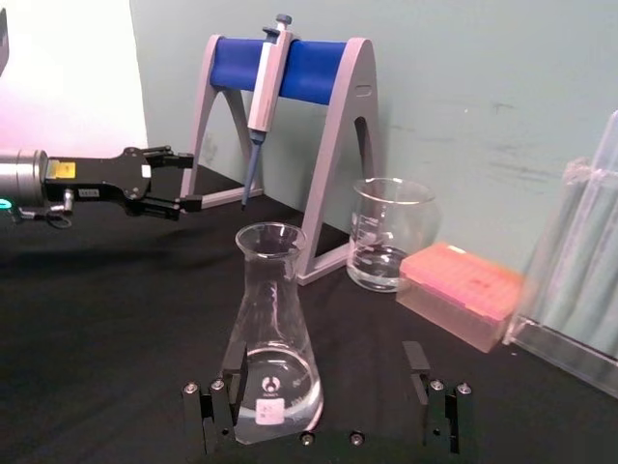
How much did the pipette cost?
Can't tell from the photo

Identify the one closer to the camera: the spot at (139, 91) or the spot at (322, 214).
The spot at (322, 214)

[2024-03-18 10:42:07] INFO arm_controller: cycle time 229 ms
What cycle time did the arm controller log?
The arm controller logged a cycle time of 229 ms.

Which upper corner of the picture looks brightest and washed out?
The upper left

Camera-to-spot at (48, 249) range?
19.4 inches

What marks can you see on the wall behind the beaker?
Faint dark scuffs

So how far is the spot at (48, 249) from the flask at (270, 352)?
16.0 inches

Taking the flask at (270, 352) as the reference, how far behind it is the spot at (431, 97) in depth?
7.9 inches

